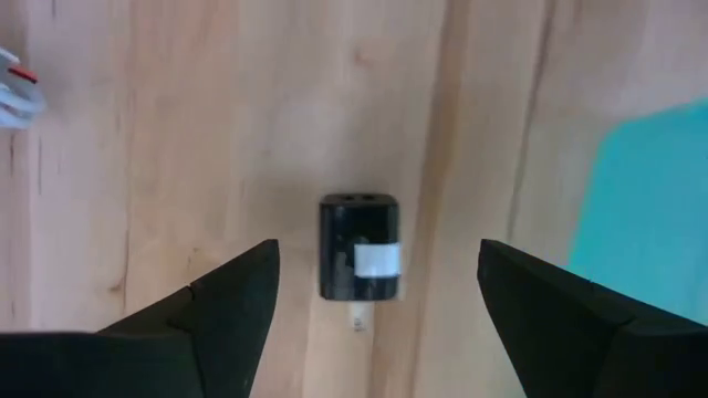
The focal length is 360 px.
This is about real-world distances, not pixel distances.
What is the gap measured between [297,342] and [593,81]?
0.178 meters

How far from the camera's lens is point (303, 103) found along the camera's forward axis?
155mm

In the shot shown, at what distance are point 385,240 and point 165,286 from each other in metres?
0.108

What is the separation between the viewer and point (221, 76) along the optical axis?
0.502 feet

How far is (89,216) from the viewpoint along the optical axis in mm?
162

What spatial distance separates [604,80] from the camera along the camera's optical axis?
0.503 ft

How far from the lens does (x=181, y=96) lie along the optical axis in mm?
154

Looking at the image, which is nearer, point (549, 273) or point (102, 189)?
point (549, 273)

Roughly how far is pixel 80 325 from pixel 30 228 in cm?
5.1

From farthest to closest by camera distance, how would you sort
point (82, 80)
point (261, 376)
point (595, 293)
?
1. point (261, 376)
2. point (82, 80)
3. point (595, 293)

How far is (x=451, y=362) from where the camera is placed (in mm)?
174

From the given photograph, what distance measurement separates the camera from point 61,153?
158 millimetres

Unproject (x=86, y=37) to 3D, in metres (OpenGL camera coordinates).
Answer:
(-0.112, 0.068, -0.151)

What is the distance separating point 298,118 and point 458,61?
0.073 meters

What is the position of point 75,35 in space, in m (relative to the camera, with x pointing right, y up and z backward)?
(-0.117, 0.068, -0.150)

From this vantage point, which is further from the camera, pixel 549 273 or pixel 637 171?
pixel 637 171

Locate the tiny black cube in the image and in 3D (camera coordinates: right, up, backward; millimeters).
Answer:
(357, 249), at (2, -19, -135)

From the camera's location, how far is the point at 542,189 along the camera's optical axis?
0.527 feet
